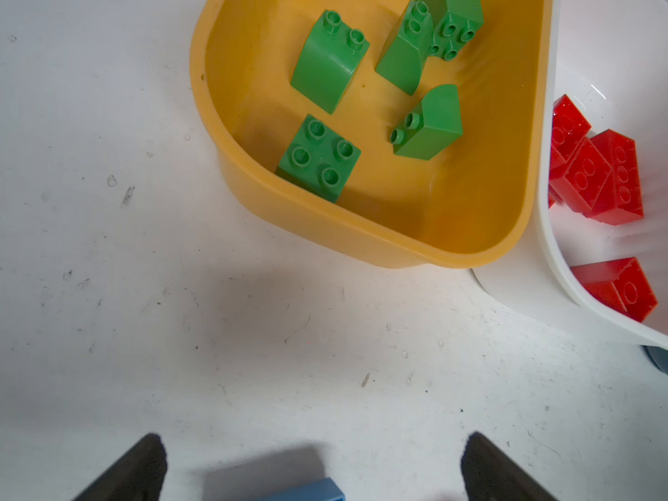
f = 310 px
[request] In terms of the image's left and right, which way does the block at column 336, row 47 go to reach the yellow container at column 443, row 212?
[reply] Right
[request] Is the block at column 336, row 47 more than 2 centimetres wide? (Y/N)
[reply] Y
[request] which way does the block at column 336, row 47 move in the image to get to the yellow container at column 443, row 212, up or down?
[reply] Down
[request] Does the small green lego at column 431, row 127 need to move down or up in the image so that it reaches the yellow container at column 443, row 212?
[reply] Down
